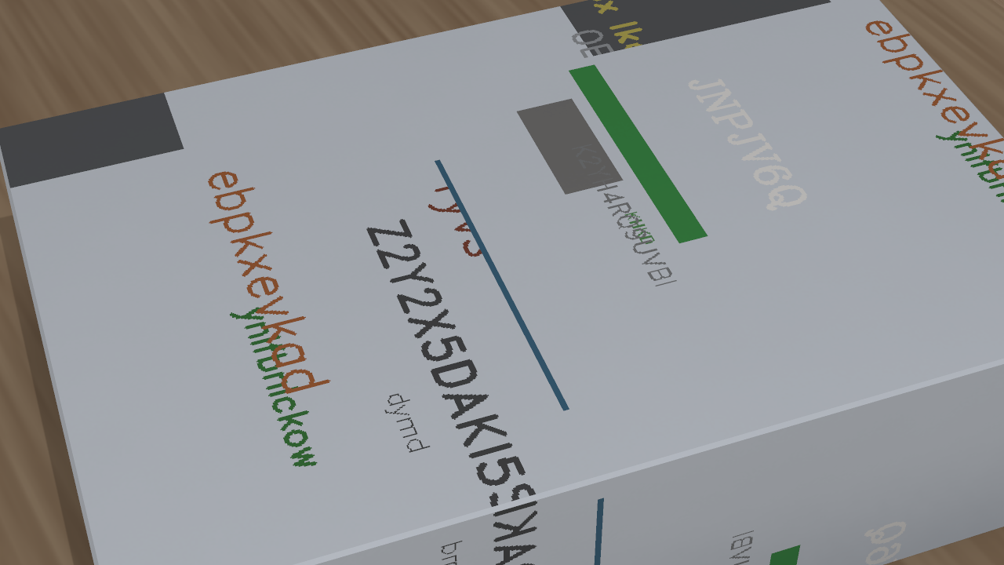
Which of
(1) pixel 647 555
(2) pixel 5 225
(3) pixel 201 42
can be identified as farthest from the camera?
(3) pixel 201 42

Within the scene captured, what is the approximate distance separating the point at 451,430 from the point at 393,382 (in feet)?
0.058

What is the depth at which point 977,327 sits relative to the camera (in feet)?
1.163

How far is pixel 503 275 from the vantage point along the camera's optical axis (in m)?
0.367

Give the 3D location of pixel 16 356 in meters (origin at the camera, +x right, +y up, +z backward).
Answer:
(-0.124, -0.019, -0.435)

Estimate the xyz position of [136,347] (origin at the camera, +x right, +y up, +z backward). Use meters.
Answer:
(-0.076, -0.013, -0.352)

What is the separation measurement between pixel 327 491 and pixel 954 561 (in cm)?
15.2

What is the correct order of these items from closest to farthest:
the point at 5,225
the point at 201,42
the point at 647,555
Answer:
the point at 647,555
the point at 5,225
the point at 201,42

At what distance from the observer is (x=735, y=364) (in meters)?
0.348

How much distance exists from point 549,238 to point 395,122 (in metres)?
0.054

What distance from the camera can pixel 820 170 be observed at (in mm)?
391

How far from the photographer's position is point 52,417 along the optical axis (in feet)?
1.380

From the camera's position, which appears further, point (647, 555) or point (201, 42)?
point (201, 42)

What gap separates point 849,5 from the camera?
1.435ft

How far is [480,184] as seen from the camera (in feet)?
1.273

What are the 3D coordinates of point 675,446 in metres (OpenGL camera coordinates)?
(0.034, -0.032, -0.332)

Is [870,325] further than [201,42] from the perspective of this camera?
No

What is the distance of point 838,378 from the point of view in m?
0.345

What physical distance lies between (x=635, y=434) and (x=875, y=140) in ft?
0.356

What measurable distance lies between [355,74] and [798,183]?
0.366 ft

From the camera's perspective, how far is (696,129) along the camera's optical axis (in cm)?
40.2

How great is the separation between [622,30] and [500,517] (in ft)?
0.508

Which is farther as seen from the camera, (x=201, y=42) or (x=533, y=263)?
(x=201, y=42)
